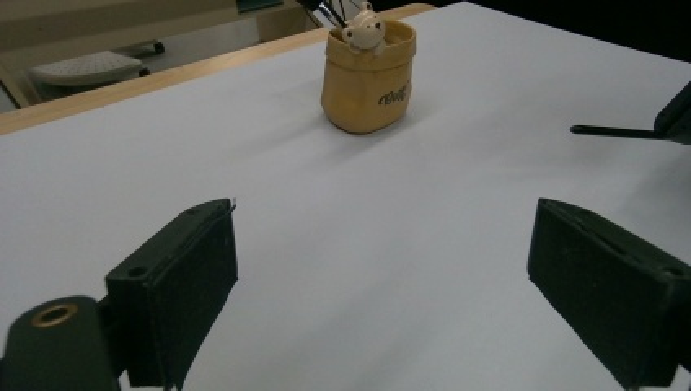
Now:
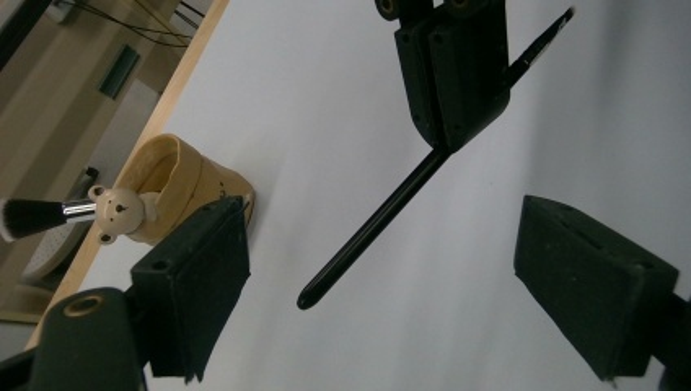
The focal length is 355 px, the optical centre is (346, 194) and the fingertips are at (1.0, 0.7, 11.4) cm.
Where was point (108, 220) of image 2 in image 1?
[364, 25]
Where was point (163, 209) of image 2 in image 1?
[384, 55]
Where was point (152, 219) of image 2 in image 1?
[375, 53]
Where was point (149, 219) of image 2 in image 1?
[375, 51]
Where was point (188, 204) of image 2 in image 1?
[391, 69]
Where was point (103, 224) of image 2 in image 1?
[356, 25]
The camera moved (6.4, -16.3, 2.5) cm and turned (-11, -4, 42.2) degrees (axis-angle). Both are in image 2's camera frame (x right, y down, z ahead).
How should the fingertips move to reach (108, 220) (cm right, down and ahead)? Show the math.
In image 1: (364, 25)
Lens distortion: small
Without the rotation = (364, 25) rotated by (11, 4, -42.2) degrees = (233, -33)
Disparity in y = -33 − 220 = -253 px
Pixels from centre = -33 − 194 = -227 px
Depth = (focal length × move down − pixels from centre × move ahead) ÷ disparity = (355 × (-16.3) − (-227) × 2.5) ÷ (-253) = (-5786.5 − (-567.5)) ÷ (-253) = -5219 ÷ (-253) = 20.6 cm
Right of the camera ≈ -14.0 cm
Down from the camera ≈ 1.5 cm
From the fingertips = (right, down, depth) − fingertips = (-14.0, 1.5, 20.6) − (1.0, 0.7, 11.4) = (-15.0, 0.8, 9.2) cm
Between the fingers? no
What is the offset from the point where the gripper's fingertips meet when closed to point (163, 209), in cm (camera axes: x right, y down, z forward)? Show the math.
In image 1: (384, 55)
Lens distortion: small
Without the rotation = (384, 55) rotated by (11, 4, -42.2) degrees = (272, -22)
Disparity in y = -22 − 209 = -231 px
Pixels from centre = -22 − 194 = -216 px
Depth = (focal length × move down − pixels from centre × move ahead) ÷ disparity = (355 × (-16.3) − (-216) × 2.5) ÷ (-231) = (-5786.5 − (-540)) ÷ (-231) = -5246.5 ÷ (-231) = 22.7 cm
Right of the camera = (x − centre x) × depth ÷ focal length = (163 − 346) × 22.7 ÷ 355 = -11.7 cm
Down from the camera = (y − centre y) × depth ÷ focal length = (209 − 194) × 22.7 ÷ 355 = 1.0 cm
From the fingertips = (right, down, depth) − fingertips = (-11.7, 1.0, 22.7) − (1.0, 0.7, 11.4) = (-12.7, 0.3, 11.3) cm
Between the fingers? no
